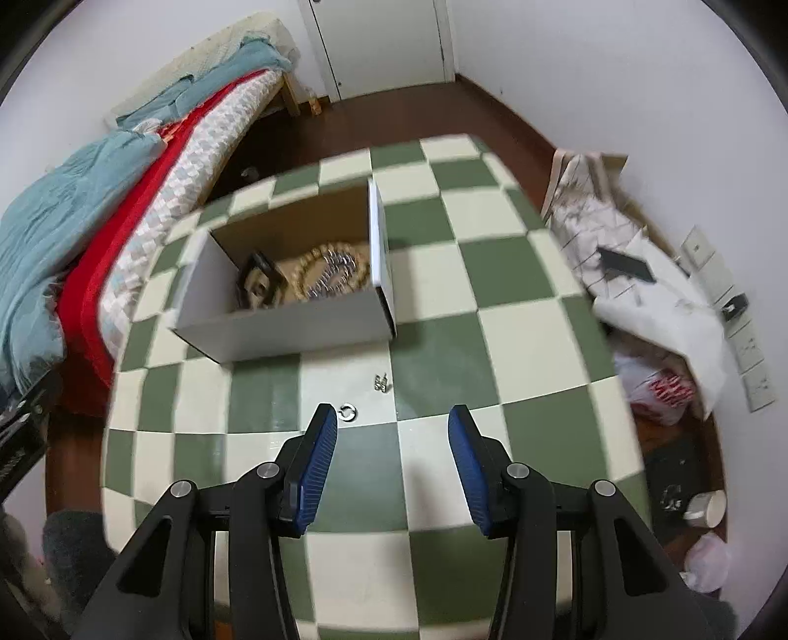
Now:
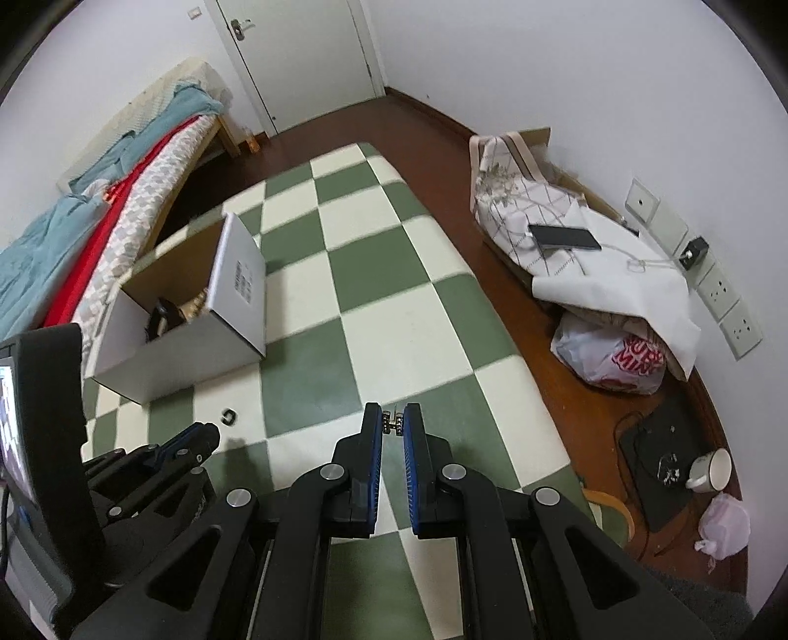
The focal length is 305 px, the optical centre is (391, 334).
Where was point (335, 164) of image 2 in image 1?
[447, 152]
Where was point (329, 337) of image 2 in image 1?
[464, 329]
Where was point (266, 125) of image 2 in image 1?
[330, 90]
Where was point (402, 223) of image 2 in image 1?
[527, 233]
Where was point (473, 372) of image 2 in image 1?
[587, 384]
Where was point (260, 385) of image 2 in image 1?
[390, 365]
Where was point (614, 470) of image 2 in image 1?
hidden
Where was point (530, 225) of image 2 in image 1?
[598, 247]
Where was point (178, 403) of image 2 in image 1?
[277, 370]
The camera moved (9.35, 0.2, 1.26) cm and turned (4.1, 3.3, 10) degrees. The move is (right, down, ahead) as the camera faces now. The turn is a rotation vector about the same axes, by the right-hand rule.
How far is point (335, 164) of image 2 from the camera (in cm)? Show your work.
Same point in image 1: (447, 152)
Lens distortion: too large to triangulate
Estimated depth ≈ 37.4 cm
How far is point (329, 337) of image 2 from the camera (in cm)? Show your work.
Same point in image 1: (464, 329)
Lens distortion: small
Without the rotation = (464, 329) rotated by (-4.1, -3.3, -10) degrees = (446, 340)
Disparity in x = 446 - 329 = 117 px
Pixels from centre = 446 - 391 = 55 px
Depth = (focal length * move right - pixels from centre * move ahead) / disparity = (305 * 9.35 - 55 * 1.26) / 117 = (2851.75 - 69.3) / 117 = 2782.45 / 117 = 23.8 cm
